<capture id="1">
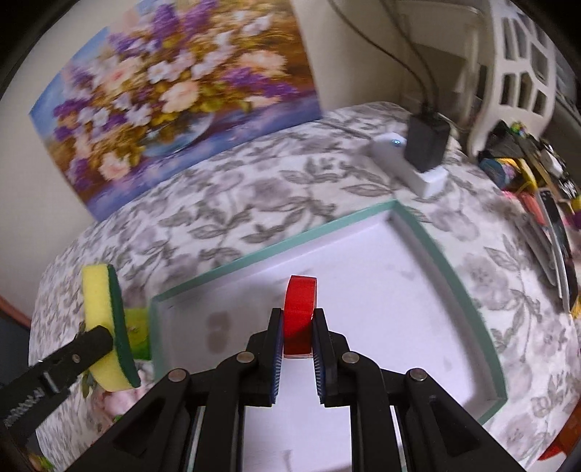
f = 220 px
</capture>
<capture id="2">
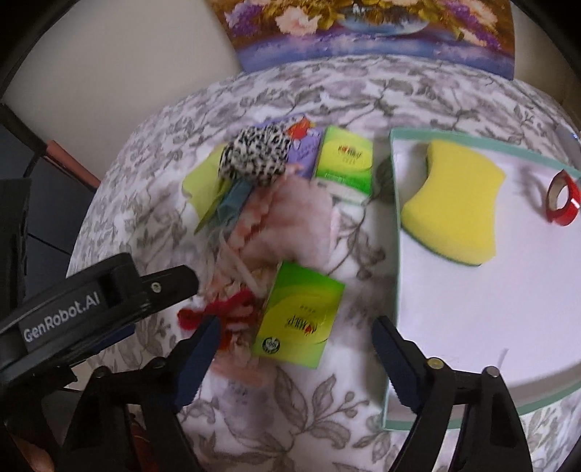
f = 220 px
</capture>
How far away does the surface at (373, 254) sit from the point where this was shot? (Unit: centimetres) 16.6
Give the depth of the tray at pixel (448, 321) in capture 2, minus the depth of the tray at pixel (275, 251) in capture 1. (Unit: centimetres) -9.0
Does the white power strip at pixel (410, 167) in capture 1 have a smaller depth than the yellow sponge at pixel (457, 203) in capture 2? No
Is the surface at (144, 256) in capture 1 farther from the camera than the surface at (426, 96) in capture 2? Yes
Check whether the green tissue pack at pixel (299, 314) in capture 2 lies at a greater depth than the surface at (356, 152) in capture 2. No
